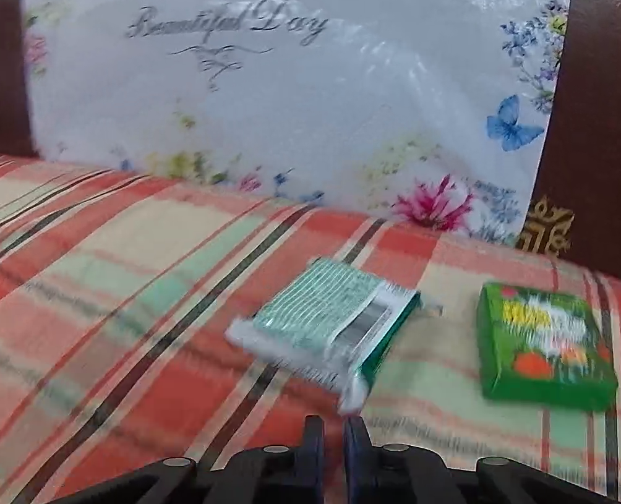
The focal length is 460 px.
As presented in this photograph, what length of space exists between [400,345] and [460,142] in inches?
5.88

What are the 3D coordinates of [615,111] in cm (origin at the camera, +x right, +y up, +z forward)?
(18.1, 9.3, 22.6)

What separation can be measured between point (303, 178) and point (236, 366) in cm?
17.9

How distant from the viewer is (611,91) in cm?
22.2

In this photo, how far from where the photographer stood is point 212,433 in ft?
0.48

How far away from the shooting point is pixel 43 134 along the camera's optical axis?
1.314 ft

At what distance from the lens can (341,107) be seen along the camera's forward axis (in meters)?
0.29

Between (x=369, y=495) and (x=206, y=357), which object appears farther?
(x=206, y=357)

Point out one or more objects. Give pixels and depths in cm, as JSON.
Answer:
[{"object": "small green box", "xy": [543, 347], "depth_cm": 16.7}, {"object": "plaid bedspread", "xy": [85, 279], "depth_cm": 21.7}]

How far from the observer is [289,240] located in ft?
0.84

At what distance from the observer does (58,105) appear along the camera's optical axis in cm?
37.5

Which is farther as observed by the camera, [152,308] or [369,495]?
[152,308]

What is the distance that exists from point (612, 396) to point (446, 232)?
154 millimetres

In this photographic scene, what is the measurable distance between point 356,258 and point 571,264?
15.0 cm

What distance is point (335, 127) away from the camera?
29.8 cm

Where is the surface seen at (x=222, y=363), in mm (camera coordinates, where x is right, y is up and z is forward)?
(-35, -43, 175)

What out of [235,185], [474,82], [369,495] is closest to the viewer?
[369,495]

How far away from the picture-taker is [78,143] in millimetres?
388
